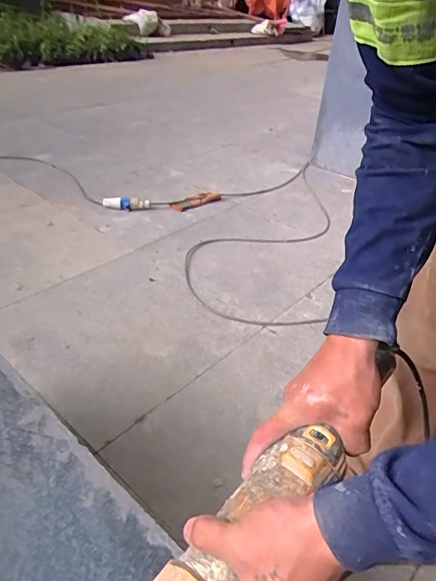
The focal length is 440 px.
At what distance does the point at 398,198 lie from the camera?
37.0 cm

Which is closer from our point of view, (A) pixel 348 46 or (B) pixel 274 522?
(B) pixel 274 522

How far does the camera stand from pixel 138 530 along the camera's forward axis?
42.5cm

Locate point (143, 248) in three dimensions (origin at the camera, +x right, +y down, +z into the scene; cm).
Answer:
(-26.5, -14.8, 157.3)

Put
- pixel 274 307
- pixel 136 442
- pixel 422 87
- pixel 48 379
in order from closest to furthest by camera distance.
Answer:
pixel 422 87
pixel 136 442
pixel 48 379
pixel 274 307

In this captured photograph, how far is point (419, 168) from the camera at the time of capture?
36.4 cm

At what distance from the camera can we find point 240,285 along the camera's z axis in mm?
1433

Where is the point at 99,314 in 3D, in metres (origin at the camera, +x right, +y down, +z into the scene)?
(-0.344, 0.071, 1.282)

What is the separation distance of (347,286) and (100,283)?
1139mm

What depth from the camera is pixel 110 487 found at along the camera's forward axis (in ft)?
1.483

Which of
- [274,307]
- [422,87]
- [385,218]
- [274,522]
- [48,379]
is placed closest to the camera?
[274,522]

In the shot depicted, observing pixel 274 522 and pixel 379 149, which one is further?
pixel 379 149

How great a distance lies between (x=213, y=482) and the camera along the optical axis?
2.943ft

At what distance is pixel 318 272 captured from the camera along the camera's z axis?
5.102ft

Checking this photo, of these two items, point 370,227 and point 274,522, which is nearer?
point 274,522

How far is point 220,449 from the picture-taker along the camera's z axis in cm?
95.6

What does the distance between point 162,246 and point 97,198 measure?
18.76 inches

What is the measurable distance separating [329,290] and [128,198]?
885 millimetres

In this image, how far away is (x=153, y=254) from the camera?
1552mm

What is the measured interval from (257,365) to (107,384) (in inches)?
15.14

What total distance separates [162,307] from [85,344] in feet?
0.830

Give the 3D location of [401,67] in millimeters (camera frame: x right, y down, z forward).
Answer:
(137, -166, 330)

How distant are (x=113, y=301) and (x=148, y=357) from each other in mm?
256
